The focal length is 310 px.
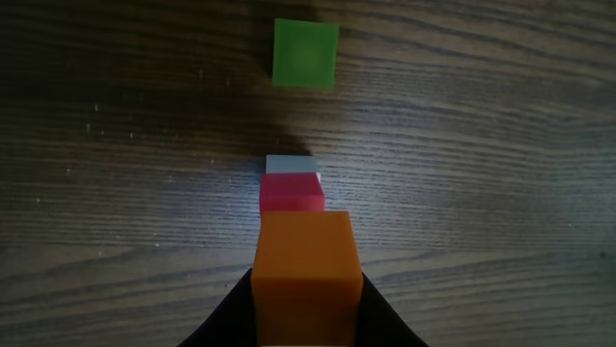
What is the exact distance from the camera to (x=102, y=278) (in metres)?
0.183

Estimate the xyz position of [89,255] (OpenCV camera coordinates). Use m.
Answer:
(-0.121, 0.047, 0.177)

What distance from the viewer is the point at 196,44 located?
0.479 feet

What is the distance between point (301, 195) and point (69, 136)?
0.124m

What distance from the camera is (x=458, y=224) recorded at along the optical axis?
0.195 metres

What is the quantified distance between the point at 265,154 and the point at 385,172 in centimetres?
6.9

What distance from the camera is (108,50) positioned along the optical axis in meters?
0.143

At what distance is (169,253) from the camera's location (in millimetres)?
182

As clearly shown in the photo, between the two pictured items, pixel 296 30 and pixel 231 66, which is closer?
pixel 296 30

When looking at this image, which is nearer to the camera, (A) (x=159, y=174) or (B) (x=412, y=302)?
(A) (x=159, y=174)

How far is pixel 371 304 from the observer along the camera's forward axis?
7.5 cm

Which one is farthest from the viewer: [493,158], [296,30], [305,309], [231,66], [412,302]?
[412,302]

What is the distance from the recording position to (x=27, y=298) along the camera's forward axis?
182mm

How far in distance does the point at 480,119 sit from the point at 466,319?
0.146 m

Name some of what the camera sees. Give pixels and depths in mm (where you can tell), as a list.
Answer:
- small red cube (292, 193)
- wooden table (481, 193): 189 mm
- green cube (305, 53): 127 mm
- glossy orange plastic cube (307, 275): 74 mm

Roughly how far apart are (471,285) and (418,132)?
0.120 m

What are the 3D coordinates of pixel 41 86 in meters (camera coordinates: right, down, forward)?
(-0.122, -0.041, 0.145)

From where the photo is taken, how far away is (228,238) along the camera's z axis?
0.182 meters
